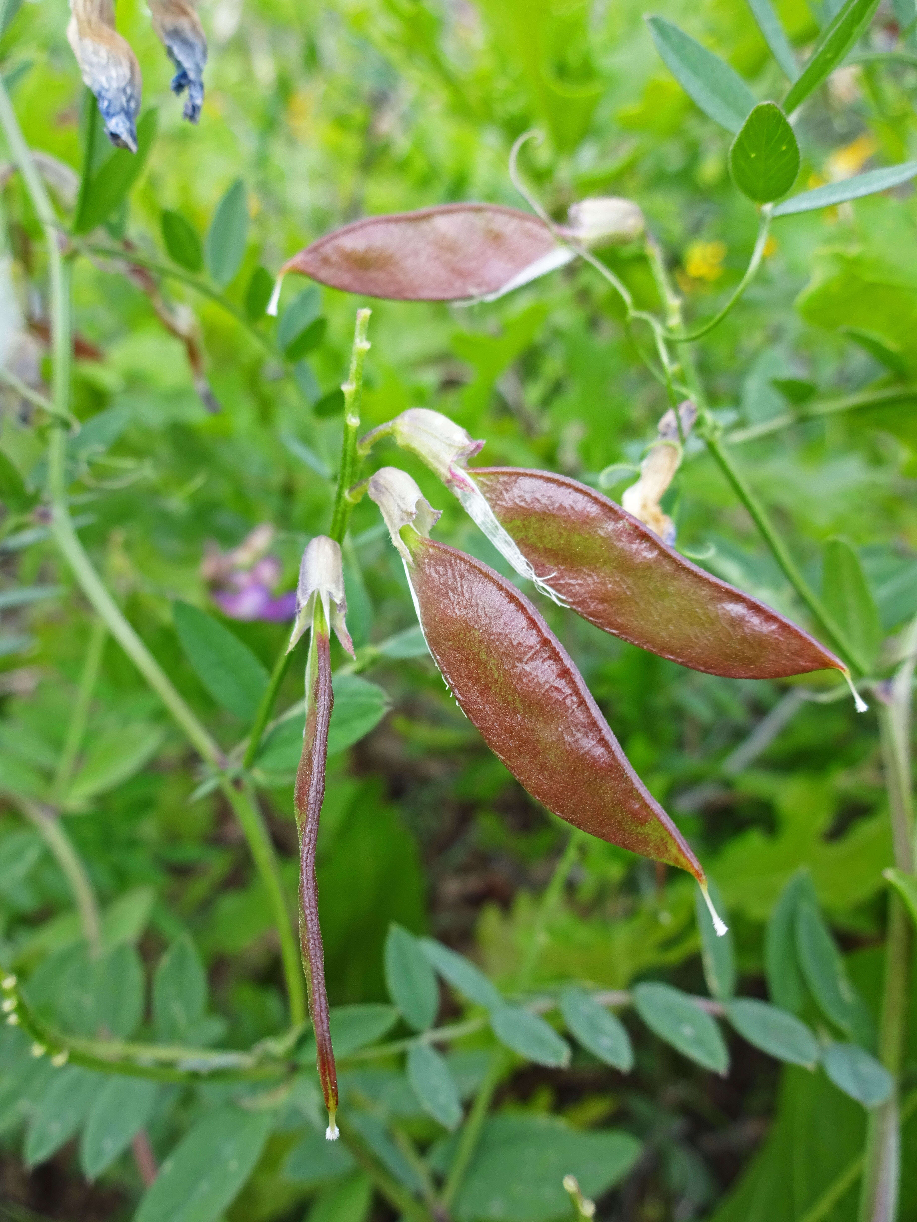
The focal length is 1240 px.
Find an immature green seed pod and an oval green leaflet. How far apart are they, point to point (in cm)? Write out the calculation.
Immature green seed pod: pixel (310, 780), depth: about 9.5 cm
Oval green leaflet: pixel (764, 154), depth: about 11.2 cm
Difference across the image: about 6.7 cm
Depth difference = 11.2 - 9.5 = 1.7 cm
Distance = sqrt(difference across the image^2 + depth difference^2) = sqrt(6.7^2 + 1.7^2) = 6.9 cm
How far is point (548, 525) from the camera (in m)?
0.10
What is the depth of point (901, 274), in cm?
16.4
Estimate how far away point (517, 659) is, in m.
0.10
